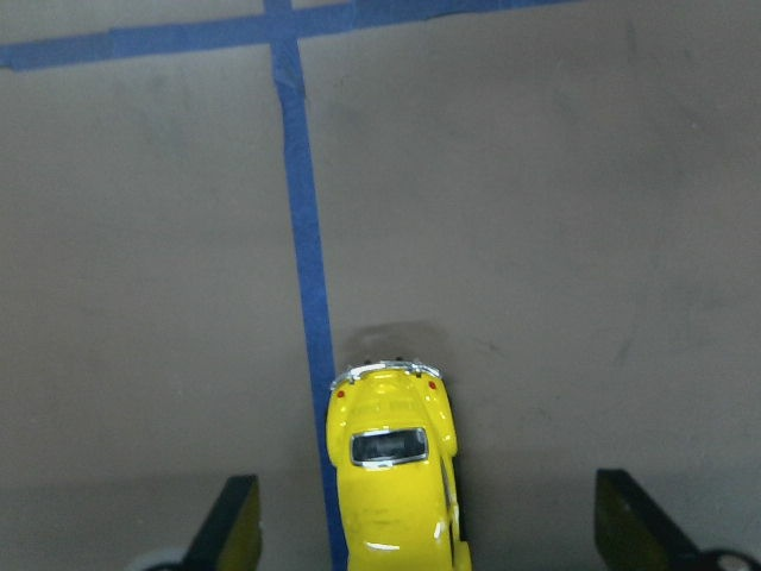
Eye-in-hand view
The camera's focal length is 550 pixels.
To land the fingertips on the car, translate the gripper 1.0 centimeters left, 0.9 centimeters up and 2.6 centimeters forward.
